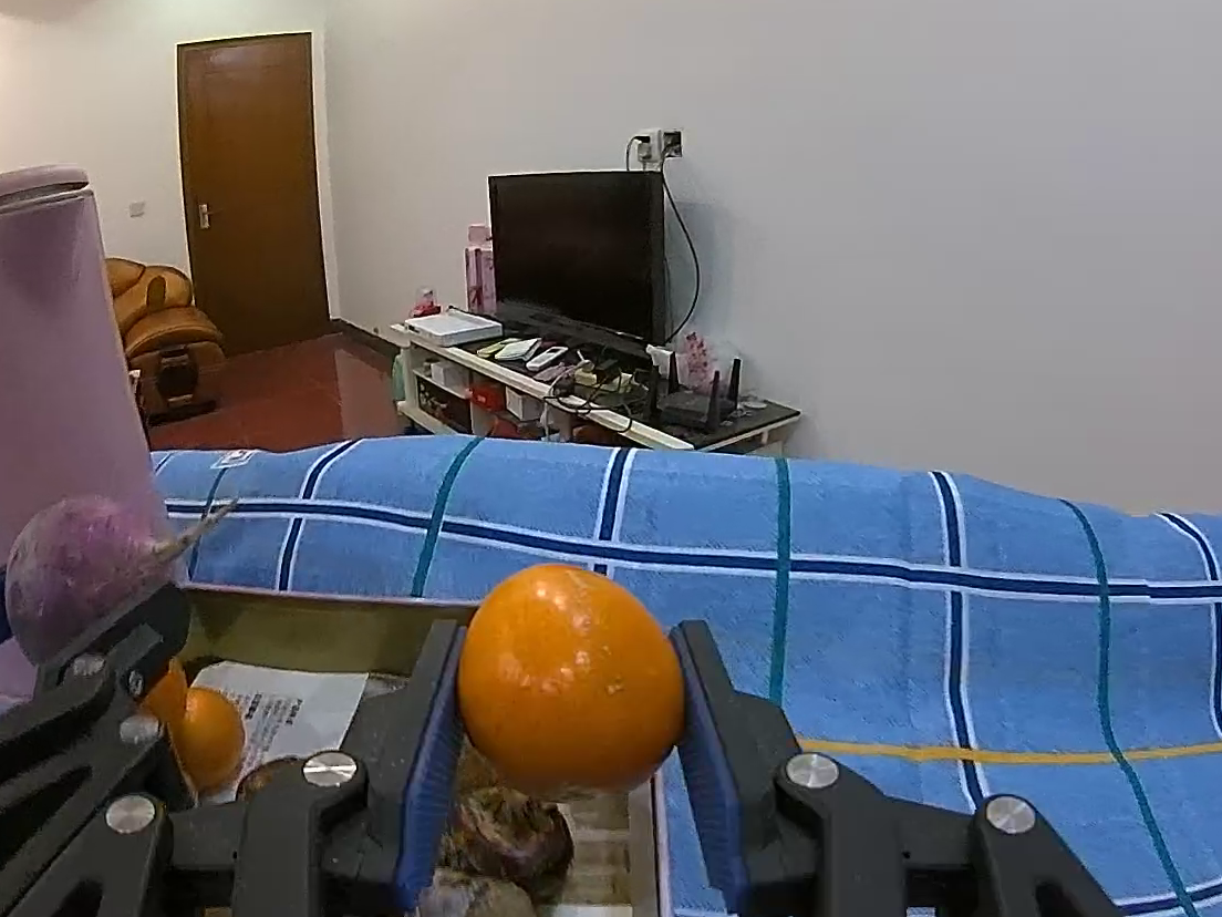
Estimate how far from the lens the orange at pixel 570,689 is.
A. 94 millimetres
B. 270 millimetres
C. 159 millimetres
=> A.
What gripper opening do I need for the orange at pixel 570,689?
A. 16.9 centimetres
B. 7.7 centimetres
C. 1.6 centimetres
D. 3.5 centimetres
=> D.
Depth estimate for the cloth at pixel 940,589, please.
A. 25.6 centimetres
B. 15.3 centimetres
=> A.
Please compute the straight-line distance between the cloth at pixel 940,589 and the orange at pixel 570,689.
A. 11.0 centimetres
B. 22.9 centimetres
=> B.
